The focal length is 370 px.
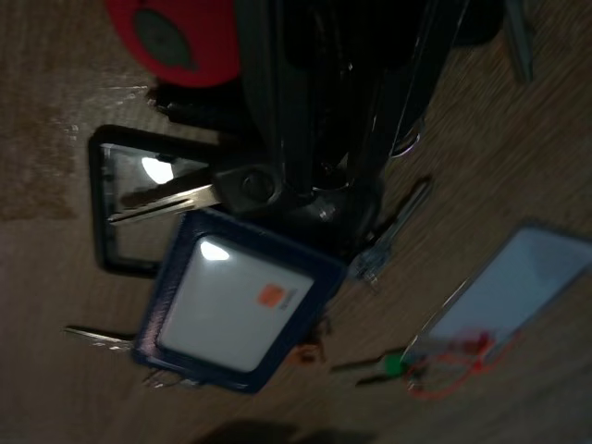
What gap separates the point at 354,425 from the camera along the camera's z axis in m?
0.300

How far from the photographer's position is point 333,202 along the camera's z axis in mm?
147

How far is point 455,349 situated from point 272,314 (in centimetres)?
13.7

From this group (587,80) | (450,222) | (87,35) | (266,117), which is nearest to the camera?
(266,117)

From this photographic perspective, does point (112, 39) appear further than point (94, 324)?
No

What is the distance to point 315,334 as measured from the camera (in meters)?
0.208

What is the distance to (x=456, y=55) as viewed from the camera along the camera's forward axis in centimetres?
11.5

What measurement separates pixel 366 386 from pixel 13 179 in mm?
237

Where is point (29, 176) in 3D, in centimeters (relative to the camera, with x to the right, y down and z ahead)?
(-9.5, -1.9, 12.9)

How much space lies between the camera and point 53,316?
18.0 centimetres

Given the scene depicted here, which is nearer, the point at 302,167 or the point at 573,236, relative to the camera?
the point at 302,167

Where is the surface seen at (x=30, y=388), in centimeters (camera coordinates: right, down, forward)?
(-16.2, 9.8, 22.2)

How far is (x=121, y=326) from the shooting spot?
0.620 feet

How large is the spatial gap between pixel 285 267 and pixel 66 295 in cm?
10.5

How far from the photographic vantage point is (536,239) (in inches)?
6.87

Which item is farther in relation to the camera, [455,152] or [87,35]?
[455,152]

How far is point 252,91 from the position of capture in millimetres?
71

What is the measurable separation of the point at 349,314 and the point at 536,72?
0.452 ft

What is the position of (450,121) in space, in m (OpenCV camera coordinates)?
(0.056, -0.039, 0.131)

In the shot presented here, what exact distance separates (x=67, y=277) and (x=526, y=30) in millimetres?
200

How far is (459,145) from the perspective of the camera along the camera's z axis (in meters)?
0.138

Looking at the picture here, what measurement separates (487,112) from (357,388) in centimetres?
20.4

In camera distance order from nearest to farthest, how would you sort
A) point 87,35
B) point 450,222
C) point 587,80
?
point 87,35, point 587,80, point 450,222
